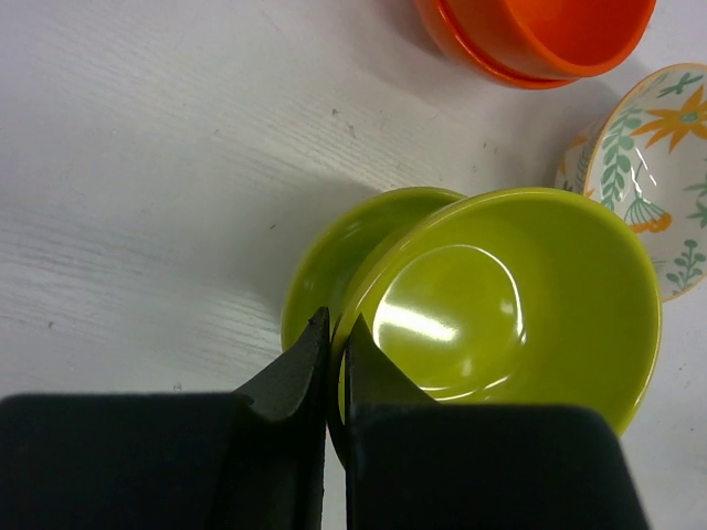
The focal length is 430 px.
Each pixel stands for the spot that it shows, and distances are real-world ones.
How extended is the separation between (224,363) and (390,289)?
98 millimetres

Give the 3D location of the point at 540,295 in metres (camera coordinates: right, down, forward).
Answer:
(0.074, 0.011, 0.176)

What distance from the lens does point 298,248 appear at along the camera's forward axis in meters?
0.214

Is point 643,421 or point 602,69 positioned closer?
point 602,69

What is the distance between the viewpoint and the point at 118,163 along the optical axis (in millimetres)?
180

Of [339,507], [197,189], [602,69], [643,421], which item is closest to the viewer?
[339,507]

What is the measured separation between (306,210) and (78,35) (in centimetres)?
11.3

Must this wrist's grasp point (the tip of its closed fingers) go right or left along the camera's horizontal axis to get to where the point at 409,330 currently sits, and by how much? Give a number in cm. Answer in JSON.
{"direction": "right", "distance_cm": 2.8}

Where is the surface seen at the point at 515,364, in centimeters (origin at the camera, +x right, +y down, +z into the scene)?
(6.7, 4.1, 18.4)

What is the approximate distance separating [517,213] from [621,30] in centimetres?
10.1

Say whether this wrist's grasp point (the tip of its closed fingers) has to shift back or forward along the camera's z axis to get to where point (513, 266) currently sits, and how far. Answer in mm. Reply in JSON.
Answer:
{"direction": "forward", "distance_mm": 26}

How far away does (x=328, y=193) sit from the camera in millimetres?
212

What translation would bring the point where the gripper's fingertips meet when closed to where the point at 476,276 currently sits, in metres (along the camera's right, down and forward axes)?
(0.056, -0.021, 0.028)

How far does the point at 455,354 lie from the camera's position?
0.182 m

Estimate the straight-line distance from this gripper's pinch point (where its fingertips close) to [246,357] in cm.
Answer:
8.6

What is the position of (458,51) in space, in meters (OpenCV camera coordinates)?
(0.039, -0.086, 0.170)

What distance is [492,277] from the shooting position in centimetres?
17.7

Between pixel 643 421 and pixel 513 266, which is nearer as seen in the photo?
pixel 513 266

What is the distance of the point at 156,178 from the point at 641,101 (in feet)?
0.800

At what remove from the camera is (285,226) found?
0.209 m

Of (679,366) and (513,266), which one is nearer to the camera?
(513,266)

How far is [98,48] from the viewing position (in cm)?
16.9

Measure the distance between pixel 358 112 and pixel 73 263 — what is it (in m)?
0.145

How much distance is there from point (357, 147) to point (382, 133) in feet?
0.050

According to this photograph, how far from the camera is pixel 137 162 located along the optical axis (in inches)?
7.17

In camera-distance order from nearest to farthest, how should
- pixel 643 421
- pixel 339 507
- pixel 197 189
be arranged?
pixel 339 507 → pixel 197 189 → pixel 643 421

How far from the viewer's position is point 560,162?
9.23 inches
